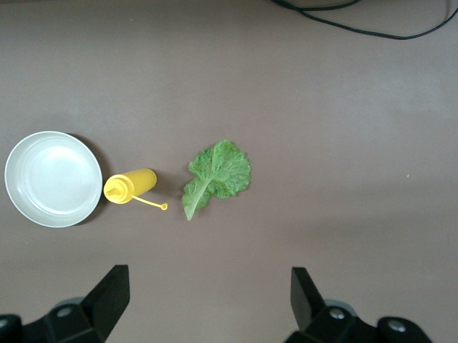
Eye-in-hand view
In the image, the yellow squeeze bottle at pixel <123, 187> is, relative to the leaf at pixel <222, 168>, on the left.
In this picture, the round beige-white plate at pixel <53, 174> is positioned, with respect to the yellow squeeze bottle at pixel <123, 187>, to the left.
